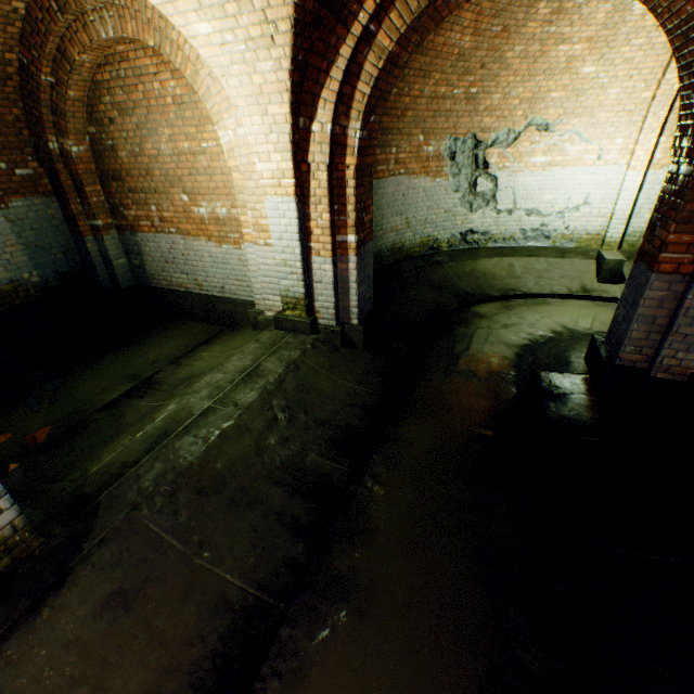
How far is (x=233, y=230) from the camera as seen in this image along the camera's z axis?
5.55 m

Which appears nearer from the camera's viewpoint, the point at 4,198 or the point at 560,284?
the point at 4,198

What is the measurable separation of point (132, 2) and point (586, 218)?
861 centimetres

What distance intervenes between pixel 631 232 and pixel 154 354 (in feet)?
32.2

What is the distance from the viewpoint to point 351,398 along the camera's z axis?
14.2ft

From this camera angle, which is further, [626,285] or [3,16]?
[3,16]

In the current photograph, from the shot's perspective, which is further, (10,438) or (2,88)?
(2,88)

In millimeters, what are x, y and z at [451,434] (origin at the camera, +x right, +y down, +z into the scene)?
(1189, 992, 3943)

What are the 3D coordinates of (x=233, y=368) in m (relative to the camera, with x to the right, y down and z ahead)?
(-1.44, 0.27, 4.41)

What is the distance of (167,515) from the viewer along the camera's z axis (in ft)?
9.00

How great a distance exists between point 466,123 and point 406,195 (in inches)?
70.0

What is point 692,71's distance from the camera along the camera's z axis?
2980 millimetres

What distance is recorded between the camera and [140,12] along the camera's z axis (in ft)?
13.3

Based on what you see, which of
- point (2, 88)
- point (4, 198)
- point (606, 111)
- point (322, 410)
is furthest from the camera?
point (606, 111)

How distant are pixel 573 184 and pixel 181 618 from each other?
939cm

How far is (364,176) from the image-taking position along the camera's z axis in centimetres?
444

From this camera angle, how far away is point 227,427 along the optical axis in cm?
347

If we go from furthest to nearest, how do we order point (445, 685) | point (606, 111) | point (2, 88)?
1. point (606, 111)
2. point (2, 88)
3. point (445, 685)

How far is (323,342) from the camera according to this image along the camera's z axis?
506cm

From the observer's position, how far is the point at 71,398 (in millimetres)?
4770

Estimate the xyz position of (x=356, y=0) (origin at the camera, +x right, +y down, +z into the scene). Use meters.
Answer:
(0.09, -3.23, 3.24)

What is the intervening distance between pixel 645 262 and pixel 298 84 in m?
4.13

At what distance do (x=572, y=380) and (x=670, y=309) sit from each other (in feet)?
4.25
